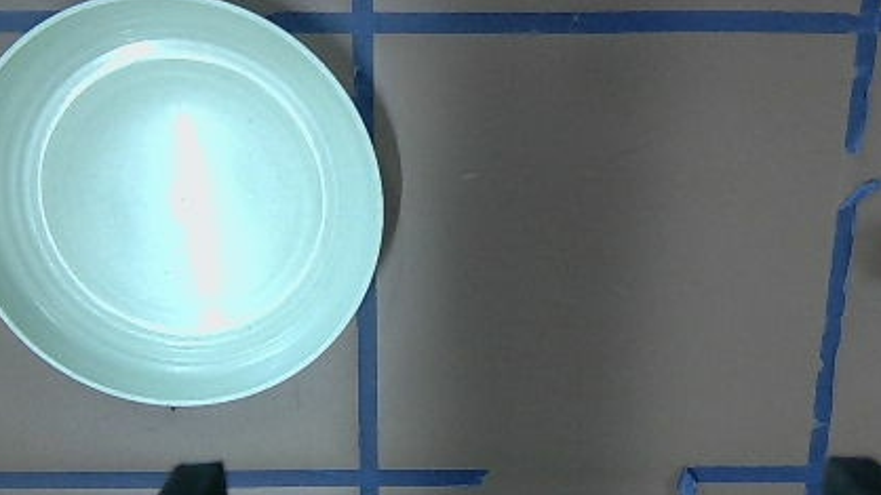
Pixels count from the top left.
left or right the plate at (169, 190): left
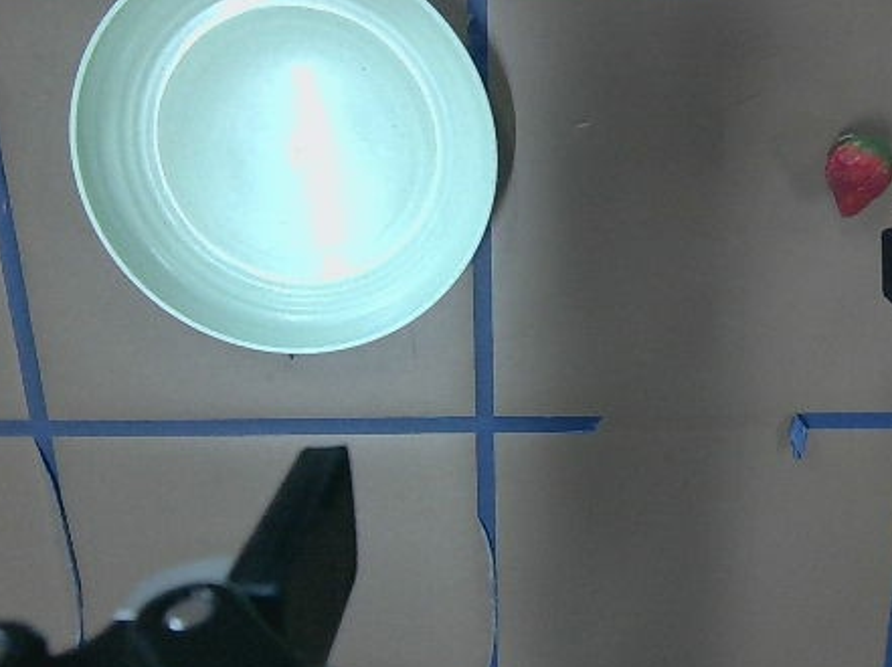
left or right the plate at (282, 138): left
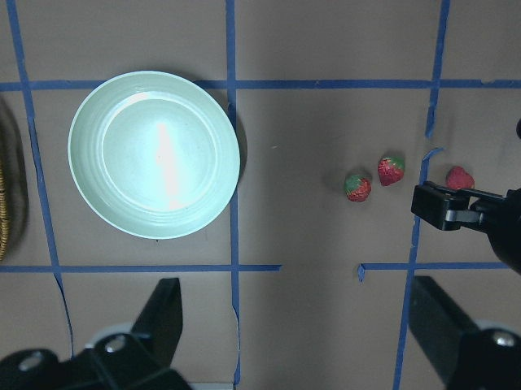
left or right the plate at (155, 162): left
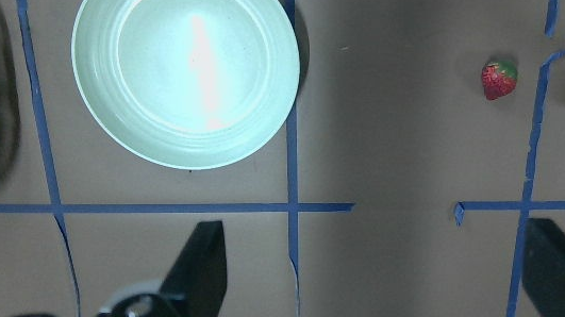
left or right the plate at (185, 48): left
